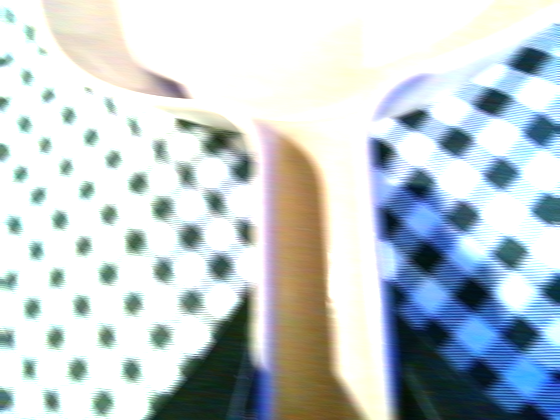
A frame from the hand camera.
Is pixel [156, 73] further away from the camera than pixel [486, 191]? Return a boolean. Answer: True
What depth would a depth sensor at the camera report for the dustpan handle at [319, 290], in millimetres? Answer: Approximately 86 mm
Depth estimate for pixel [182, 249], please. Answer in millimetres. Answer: Approximately 159 mm
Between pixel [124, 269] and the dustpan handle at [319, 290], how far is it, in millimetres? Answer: Approximately 116 mm
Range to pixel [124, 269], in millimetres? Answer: Approximately 166 mm
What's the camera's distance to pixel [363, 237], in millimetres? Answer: Approximately 77 mm
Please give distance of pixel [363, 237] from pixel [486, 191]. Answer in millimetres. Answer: Approximately 81 mm
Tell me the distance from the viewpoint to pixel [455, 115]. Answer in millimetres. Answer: Approximately 137 mm
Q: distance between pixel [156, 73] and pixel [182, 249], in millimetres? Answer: Approximately 87 mm
